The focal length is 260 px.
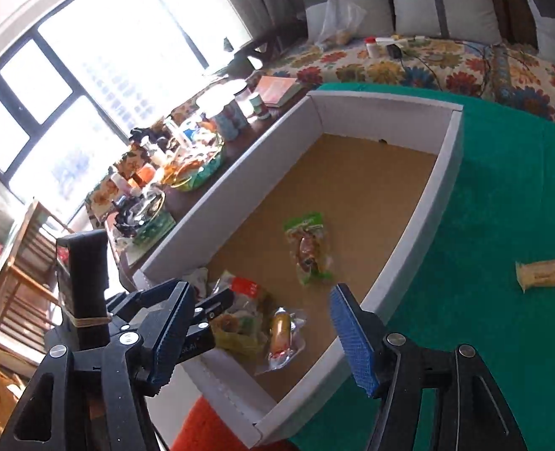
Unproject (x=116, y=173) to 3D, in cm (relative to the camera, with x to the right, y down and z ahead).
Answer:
(-57.4, -18.7, 78.6)

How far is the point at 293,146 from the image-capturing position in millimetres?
511

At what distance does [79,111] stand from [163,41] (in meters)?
1.132

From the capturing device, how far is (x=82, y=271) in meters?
0.131

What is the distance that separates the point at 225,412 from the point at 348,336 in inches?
6.11

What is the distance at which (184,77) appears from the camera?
7.697ft

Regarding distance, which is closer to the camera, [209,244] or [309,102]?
[209,244]

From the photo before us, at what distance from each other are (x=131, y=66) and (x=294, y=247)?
2716mm

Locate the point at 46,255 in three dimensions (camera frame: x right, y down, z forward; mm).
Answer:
(-2591, 369, 2050)

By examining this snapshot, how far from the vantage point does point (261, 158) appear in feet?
1.533

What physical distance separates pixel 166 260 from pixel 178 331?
0.344 meters

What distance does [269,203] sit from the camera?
0.473 meters

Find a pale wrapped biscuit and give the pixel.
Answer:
(543, 274)

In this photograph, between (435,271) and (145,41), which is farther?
(145,41)

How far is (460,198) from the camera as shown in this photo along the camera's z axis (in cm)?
31.4

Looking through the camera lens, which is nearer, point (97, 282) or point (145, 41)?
point (97, 282)

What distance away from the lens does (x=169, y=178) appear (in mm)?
680

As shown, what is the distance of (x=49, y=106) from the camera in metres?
1.621

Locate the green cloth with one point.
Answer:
[494,203]
